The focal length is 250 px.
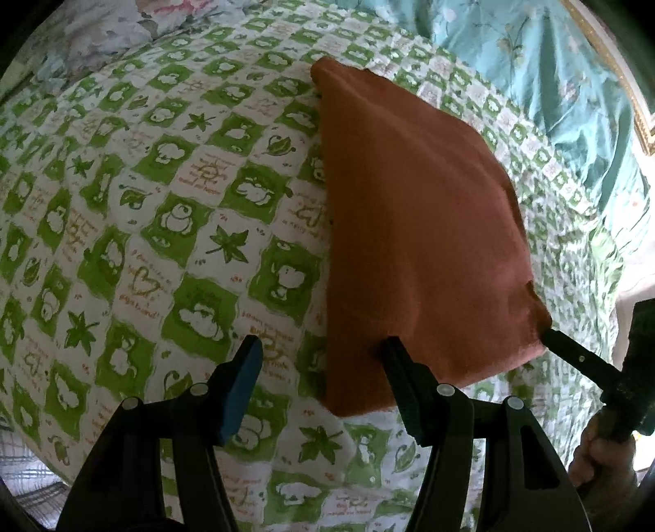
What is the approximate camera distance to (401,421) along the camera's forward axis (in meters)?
0.146

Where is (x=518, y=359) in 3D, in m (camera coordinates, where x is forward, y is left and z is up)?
(0.166, -0.174, -0.075)

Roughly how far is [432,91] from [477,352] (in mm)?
354

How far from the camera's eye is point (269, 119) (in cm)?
18.6

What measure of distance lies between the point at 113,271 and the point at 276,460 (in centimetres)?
14.2

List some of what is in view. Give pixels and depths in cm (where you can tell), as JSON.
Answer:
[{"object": "folded orange cloth", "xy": [414, 229], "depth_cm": 14.2}, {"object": "teal quilt", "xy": [573, 107]}, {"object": "green checked bedspread", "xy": [172, 229], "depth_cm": 13.3}]

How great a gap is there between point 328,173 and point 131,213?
131mm

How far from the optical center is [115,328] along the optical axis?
103 millimetres

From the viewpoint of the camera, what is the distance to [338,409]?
118mm

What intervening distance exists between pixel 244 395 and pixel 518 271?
0.780ft

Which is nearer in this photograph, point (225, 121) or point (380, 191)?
point (380, 191)

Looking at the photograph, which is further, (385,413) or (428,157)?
(428,157)

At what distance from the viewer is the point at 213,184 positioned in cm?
15.3

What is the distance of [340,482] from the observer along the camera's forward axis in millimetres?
113

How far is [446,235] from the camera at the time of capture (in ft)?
0.500

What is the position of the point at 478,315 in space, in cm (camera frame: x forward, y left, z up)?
(15.2, -11.0, -2.8)

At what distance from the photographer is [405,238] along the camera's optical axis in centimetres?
13.8

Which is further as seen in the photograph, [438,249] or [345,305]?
[438,249]
